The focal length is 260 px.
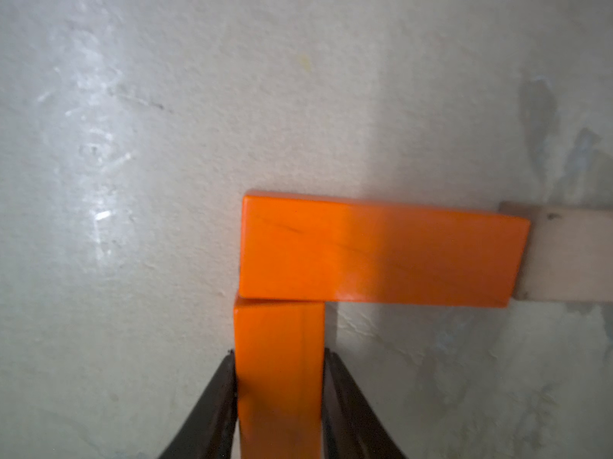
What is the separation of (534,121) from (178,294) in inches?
5.33

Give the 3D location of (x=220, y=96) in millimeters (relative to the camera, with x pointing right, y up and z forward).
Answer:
(-27, 38, 76)

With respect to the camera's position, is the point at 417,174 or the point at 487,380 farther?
the point at 487,380

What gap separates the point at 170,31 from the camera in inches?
2.75

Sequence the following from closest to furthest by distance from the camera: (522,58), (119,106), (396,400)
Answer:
(119,106) → (522,58) → (396,400)

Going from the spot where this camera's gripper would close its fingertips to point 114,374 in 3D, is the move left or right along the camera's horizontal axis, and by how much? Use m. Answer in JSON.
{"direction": "left", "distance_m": 0.062}

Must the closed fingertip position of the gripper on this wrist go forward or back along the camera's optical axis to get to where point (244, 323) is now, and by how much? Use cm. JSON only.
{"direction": "back", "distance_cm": 1.7}

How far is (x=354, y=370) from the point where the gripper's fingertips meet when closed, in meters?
0.03

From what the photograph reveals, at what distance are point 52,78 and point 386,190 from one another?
10.6cm

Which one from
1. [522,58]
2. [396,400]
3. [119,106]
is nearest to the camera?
[119,106]

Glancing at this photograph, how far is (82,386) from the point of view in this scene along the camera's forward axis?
0.09 meters

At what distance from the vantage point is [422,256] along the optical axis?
0.274 feet

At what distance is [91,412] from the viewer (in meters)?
0.09

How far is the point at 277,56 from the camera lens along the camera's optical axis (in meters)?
0.08

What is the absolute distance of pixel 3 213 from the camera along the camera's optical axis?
7.0 cm

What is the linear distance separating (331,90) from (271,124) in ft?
0.07

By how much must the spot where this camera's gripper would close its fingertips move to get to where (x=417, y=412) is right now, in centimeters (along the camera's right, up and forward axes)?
(5.6, -2.3, 2.1)

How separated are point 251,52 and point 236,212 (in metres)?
0.04

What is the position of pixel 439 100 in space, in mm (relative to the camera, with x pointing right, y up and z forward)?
(43, 40, 89)

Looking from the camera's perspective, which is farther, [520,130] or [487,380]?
[487,380]

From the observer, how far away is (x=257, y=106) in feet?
0.26

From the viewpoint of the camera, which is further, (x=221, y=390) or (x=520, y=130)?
(x=520, y=130)

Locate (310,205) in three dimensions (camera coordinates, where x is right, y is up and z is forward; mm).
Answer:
(1, 6, 75)

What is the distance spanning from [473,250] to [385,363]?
0.05m

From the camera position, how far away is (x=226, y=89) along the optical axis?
7.6cm

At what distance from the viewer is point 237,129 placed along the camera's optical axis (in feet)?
0.26
